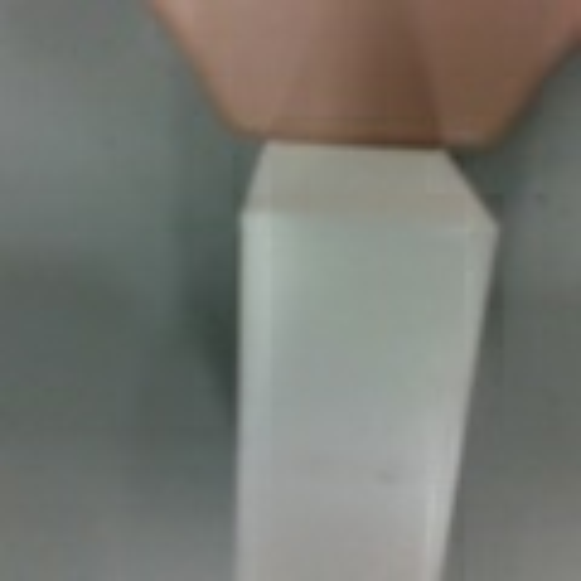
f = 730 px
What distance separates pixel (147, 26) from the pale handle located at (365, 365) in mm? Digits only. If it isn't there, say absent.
54

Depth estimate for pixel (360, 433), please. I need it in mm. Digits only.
62

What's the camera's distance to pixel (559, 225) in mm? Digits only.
98

